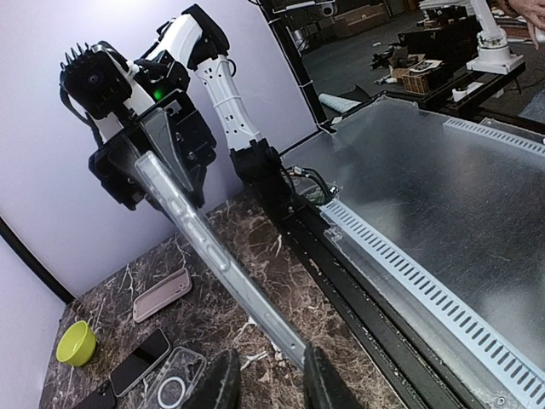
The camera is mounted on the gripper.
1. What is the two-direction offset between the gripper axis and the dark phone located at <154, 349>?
The gripper should go 8 in to the left and 13 in down.
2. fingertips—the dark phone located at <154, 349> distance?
It measures 18 in.
